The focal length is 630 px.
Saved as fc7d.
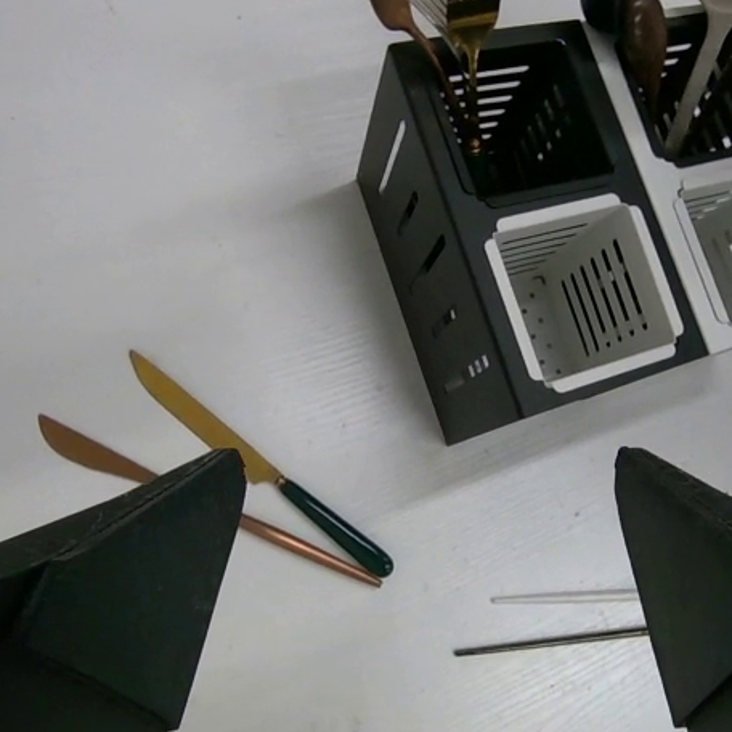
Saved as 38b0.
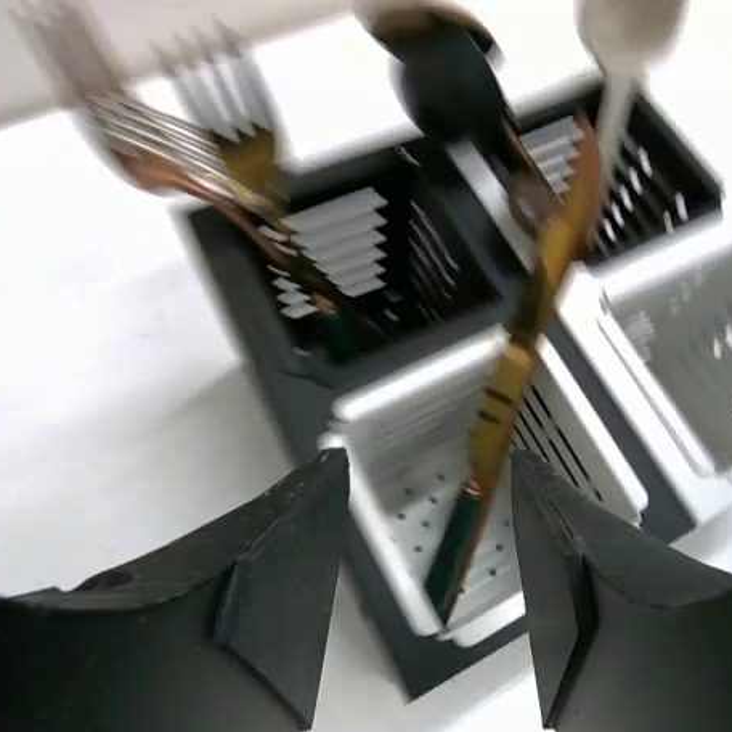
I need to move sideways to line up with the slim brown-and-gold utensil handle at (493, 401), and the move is 2.2cm right.
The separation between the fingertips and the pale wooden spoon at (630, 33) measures 22.5cm.
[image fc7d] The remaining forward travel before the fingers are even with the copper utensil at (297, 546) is 7.8cm.
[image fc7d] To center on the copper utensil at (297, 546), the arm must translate left.
